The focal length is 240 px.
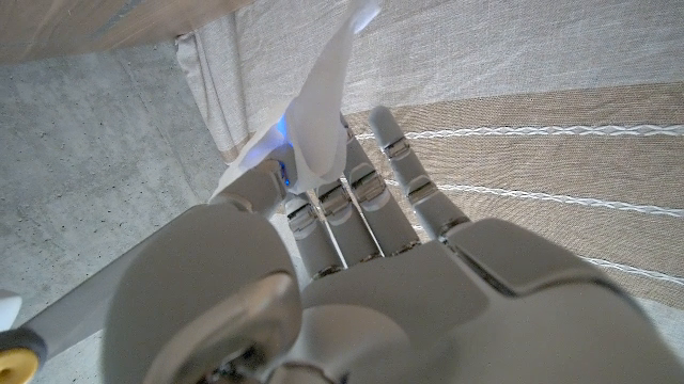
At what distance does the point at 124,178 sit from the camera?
71.9 cm

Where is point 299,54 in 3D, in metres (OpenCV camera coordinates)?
(-0.083, -0.297, 0.537)

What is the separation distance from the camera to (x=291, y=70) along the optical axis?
0.569 metres

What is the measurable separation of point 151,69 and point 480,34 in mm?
882

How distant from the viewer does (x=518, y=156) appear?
400mm

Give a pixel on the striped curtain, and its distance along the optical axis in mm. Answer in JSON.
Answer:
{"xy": [535, 117], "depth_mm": 364}

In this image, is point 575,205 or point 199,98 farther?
point 199,98

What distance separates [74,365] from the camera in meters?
0.667

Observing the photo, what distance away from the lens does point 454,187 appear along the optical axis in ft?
1.599

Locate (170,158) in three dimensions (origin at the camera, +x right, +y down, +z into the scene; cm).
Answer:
(-56.6, -12.3, 81.0)

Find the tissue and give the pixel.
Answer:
(325, 101)

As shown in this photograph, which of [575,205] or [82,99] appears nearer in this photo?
[575,205]

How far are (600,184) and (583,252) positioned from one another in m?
0.126

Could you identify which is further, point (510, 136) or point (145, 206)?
point (145, 206)

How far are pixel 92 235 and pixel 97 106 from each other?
33.2cm

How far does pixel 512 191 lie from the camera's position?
1.419 feet

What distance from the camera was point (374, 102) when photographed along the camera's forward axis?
0.498 metres

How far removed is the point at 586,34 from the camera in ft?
0.977

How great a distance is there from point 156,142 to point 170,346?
939 mm
